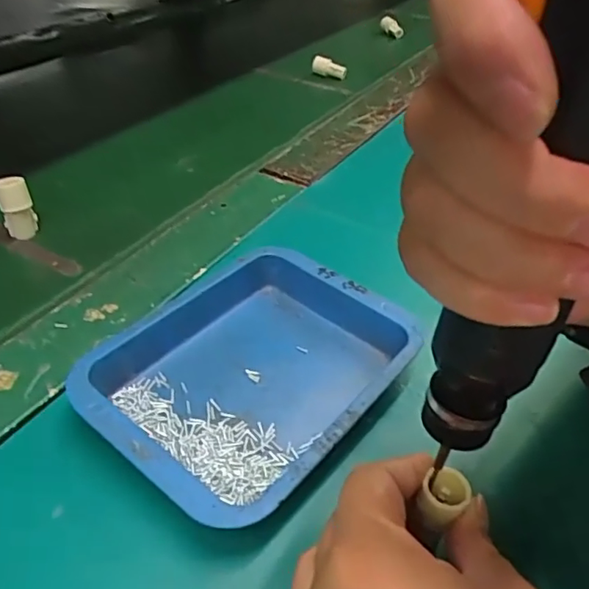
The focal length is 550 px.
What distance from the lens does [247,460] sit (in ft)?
0.834

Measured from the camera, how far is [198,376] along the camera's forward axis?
0.290m

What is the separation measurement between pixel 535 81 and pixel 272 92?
604 mm

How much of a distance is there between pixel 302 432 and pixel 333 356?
5.4cm

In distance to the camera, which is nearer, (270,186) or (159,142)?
(270,186)

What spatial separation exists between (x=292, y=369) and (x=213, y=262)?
4.06 inches

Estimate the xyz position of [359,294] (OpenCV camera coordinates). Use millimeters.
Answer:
(37, 0, 317)

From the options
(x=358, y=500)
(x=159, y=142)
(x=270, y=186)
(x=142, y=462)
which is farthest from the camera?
(x=159, y=142)

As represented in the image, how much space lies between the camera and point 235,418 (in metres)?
0.272

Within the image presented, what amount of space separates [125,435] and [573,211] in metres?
0.195

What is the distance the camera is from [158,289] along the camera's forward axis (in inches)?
13.38

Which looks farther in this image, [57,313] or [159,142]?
[159,142]

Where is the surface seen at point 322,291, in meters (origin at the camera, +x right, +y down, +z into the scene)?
(0.016, -0.002, 0.328)

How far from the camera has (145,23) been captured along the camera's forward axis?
798 millimetres

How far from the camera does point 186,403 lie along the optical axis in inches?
10.89

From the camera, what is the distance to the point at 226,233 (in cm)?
39.3

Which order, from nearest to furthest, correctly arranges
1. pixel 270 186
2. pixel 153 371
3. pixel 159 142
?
pixel 153 371
pixel 270 186
pixel 159 142

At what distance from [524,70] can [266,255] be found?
0.244 metres

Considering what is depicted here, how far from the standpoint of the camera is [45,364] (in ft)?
0.943

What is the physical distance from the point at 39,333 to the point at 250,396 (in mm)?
125

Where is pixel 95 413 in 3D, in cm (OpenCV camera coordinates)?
(-8.8, 5.3, 24.5)

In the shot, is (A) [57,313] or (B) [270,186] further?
(B) [270,186]

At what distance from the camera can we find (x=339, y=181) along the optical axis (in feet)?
1.502
